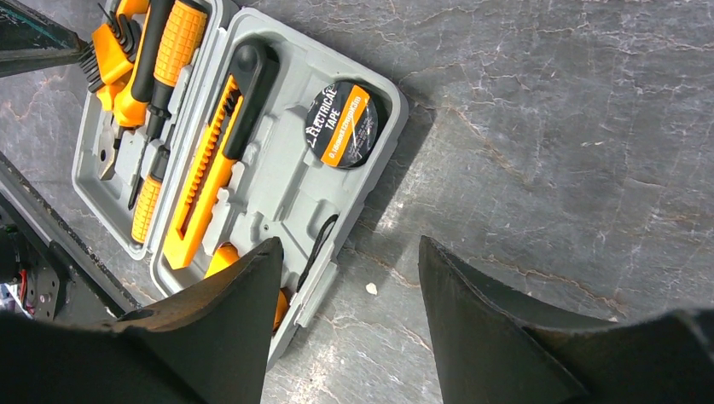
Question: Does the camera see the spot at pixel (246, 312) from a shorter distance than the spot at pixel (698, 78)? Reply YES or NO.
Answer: YES.

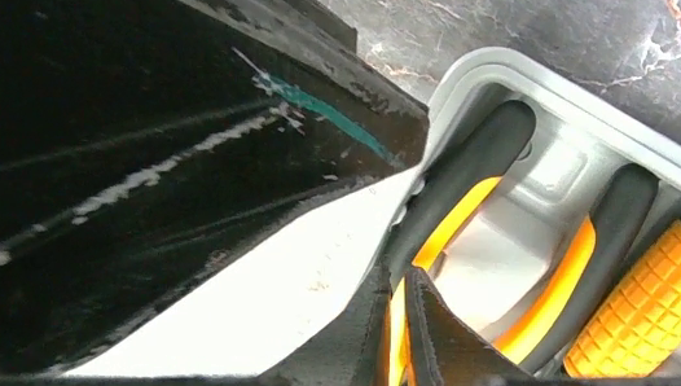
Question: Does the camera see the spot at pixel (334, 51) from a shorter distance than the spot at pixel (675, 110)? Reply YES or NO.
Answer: YES.

